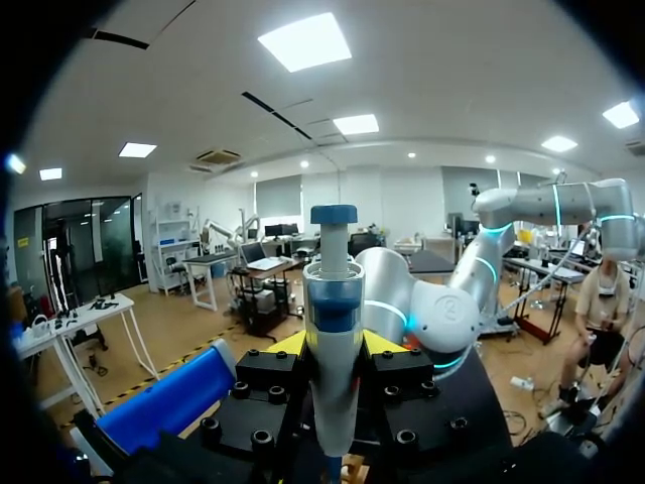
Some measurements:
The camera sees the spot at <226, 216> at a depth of 528.2 centimetres.
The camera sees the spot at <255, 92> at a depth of 166.8 centimetres.
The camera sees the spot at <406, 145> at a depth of 336.3 centimetres.
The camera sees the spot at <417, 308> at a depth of 26.5 centimetres.
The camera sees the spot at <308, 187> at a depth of 564.8 centimetres.
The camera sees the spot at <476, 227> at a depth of 440.0 centimetres.
